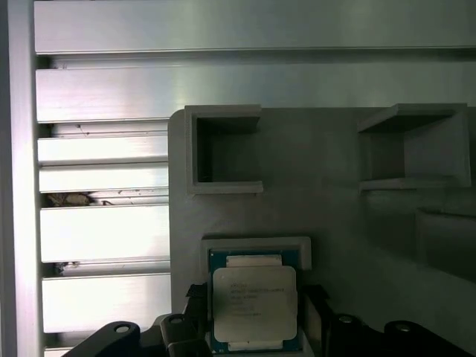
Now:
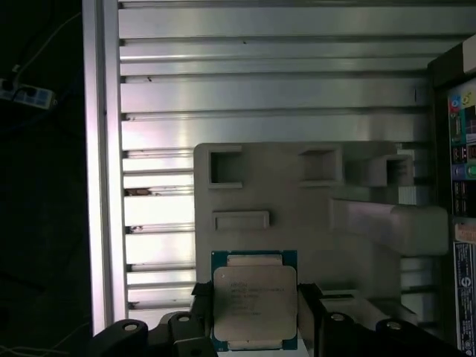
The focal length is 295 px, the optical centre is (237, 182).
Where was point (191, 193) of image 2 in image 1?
[165, 202]
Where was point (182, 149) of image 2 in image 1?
[150, 122]
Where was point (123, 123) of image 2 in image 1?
[39, 74]
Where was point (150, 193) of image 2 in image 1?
[93, 200]
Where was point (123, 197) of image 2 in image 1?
[40, 208]
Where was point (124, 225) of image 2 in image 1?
[41, 261]
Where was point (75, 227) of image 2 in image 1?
hidden
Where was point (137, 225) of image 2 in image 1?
[68, 261]
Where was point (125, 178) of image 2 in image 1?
[43, 174]
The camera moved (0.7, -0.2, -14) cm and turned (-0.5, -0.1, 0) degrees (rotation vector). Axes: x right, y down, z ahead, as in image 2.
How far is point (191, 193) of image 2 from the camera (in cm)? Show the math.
Same point in image 1: (165, 202)
Lens distortion: small
With the camera's turn undone = (165, 202) rotated by (0.5, 0.1, 0) degrees = (166, 199)
Parallax in x = 166 − 191 = -25 px
Pixels from centre = 166 − 237 = -71 px
Depth = (focal length × move right − pixels from centre × move ahead) / parallax = (295 × 0.7 − (-71) × (-14)) / (-25) = (206.5 − 994) / (-25) = -787.5 / (-25) = 31.5 cm
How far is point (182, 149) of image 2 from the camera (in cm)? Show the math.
Same point in image 1: (150, 122)
Lens distortion: small
With the camera's turn undone = (150, 122) rotated by (0.5, 0.1, 0) degrees = (150, 119)
Parallax in x = 150 − 182 = -32 px
Pixels from centre = 150 − 237 = -87 px
Depth = (focal length × move right − pixels from centre × move ahead) / parallax = (295 × 0.7 − (-87) × (-14)) / (-32) = (206.5 − 1218) / (-32) = -1011.5 / (-32) = 31.6 cm
